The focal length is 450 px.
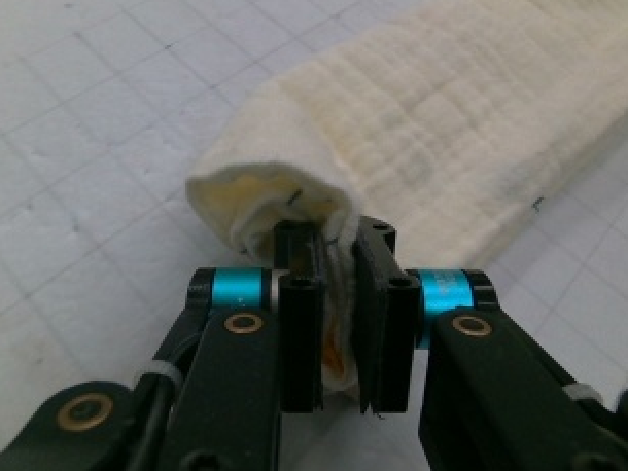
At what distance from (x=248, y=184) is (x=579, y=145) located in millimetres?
119

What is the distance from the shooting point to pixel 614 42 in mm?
183

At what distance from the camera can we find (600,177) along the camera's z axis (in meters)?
0.157

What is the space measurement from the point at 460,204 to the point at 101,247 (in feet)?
0.312

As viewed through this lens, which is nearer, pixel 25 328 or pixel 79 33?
pixel 25 328

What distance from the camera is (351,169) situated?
0.119m

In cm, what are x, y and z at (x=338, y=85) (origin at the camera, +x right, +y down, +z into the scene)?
(0.7, -4.5, 13.4)

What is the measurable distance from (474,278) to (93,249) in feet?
0.301

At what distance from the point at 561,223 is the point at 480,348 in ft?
0.319

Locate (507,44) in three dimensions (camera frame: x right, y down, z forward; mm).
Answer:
(72, -71, 169)

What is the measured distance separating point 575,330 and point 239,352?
0.106 m

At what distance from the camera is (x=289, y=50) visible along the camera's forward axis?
160 millimetres

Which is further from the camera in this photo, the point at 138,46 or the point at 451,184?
the point at 138,46

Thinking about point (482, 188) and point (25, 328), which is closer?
point (25, 328)

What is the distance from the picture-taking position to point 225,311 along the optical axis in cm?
7.2

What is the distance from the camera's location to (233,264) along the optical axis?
10.6 centimetres

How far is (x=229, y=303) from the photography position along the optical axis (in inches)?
3.15

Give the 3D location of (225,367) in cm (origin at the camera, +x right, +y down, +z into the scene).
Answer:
(-1.2, 1.8, 6.0)

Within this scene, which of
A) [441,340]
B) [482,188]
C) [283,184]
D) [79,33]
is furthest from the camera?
[79,33]

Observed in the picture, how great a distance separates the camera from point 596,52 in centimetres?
17.8

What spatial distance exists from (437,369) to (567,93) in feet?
0.444

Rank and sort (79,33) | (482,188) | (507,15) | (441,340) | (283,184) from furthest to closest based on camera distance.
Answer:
(507,15), (79,33), (482,188), (283,184), (441,340)

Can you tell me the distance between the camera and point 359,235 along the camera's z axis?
0.092m
